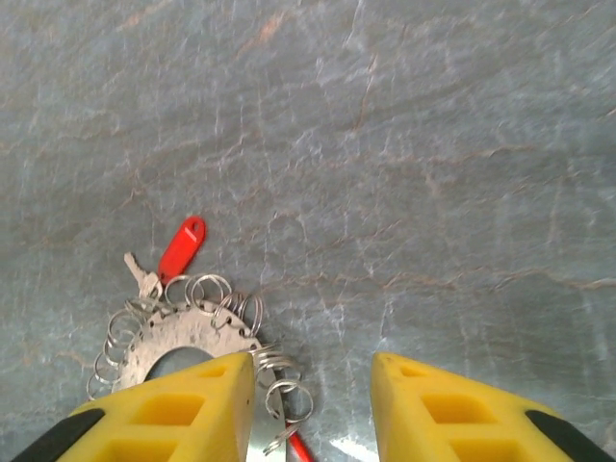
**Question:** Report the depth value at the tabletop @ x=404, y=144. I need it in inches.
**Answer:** Approx. 7.0 inches.

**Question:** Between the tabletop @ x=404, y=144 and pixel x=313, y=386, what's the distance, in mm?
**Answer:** Approx. 124 millimeters.

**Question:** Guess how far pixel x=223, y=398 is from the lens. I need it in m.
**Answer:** Approx. 0.067 meters.

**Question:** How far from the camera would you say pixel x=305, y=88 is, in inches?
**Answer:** Approx. 8.5 inches.

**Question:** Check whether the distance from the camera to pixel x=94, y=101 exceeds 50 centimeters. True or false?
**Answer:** False.

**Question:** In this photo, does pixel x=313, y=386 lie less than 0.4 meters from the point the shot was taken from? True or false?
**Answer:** True.

